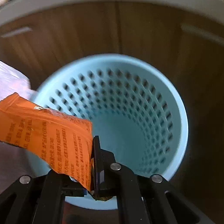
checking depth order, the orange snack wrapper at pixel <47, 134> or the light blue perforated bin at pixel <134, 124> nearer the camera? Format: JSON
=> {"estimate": "orange snack wrapper"}
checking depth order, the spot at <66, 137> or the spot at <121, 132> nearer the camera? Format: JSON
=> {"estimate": "spot at <66, 137>"}
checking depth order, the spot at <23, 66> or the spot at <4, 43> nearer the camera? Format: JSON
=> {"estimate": "spot at <4, 43>"}
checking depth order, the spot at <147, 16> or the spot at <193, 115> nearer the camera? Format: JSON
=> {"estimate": "spot at <147, 16>"}
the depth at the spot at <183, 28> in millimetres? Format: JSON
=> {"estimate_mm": 198}
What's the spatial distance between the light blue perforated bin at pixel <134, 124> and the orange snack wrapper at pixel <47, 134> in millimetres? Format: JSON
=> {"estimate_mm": 335}
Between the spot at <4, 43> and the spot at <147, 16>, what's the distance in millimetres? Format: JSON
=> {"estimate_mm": 456}
